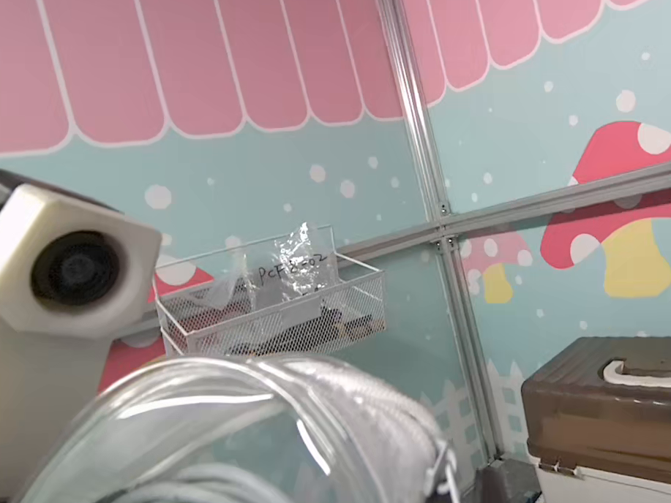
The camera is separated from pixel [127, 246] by 0.150 m.
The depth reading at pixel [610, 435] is 0.500 m.
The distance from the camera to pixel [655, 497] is 0.453 m.
